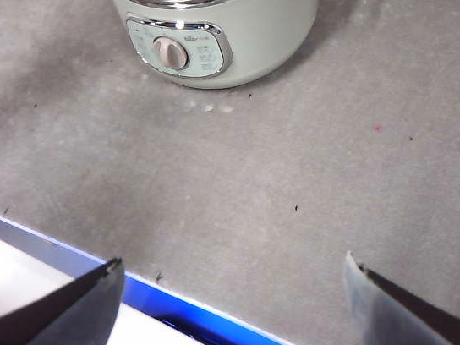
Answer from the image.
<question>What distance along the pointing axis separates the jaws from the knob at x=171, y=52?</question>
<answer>About 32.8 cm.</answer>
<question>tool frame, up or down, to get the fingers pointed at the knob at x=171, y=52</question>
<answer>Move the gripper up.</answer>
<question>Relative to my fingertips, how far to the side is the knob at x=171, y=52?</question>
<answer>Roughly 7.4 cm left for the knob at x=171, y=52.</answer>
